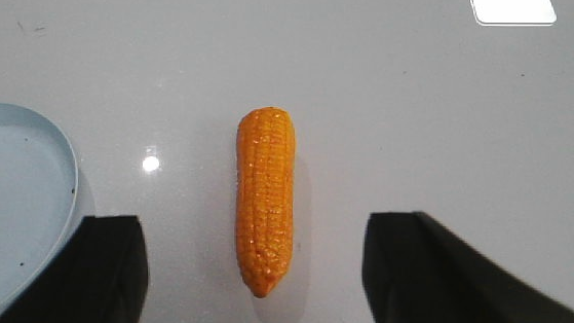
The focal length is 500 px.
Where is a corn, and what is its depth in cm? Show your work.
Position in the image: (267, 138)
Endpoints: (262, 296), (267, 107)
Size in pixels = √((267 − 262)² + (296 − 107)²) = 189 px
Physical size ≈ 13.3 cm
Distance = focal length × physical size / size in pixels = 500 × 13.3 / 189 = 35.2 cm
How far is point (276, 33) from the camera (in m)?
0.48
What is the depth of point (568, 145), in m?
0.40
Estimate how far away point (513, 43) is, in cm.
46.1
